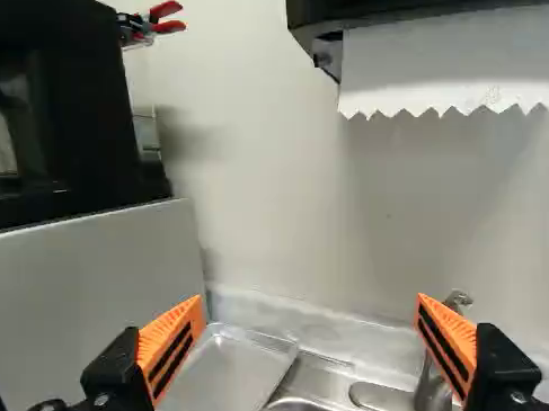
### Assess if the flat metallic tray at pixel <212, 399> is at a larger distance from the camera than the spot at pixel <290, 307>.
no

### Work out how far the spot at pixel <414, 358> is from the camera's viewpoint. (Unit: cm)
44.3cm

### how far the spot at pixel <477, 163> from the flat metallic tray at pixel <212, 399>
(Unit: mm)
581mm

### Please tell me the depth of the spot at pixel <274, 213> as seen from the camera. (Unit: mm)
571mm

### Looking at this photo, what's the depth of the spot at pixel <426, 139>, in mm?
417mm

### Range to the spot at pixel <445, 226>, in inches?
16.4in

